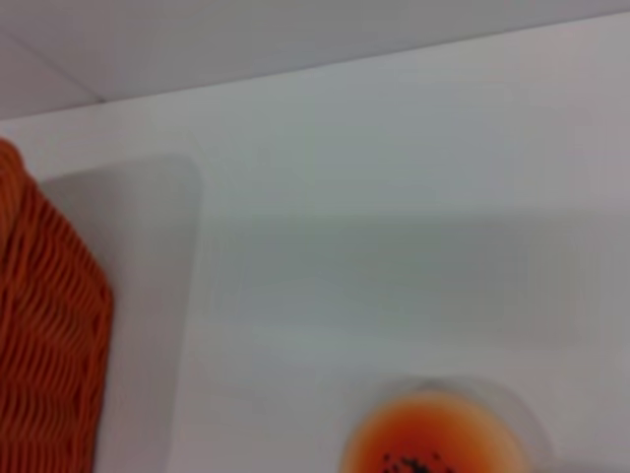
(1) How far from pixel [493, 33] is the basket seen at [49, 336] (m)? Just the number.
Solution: 0.250
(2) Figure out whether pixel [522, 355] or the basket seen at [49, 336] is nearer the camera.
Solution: pixel [522, 355]
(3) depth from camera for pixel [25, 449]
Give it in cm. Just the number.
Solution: 26.3
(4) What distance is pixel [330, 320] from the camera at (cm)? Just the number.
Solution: 27.4
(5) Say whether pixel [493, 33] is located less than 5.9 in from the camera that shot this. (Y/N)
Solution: N
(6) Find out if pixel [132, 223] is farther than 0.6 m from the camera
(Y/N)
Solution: N
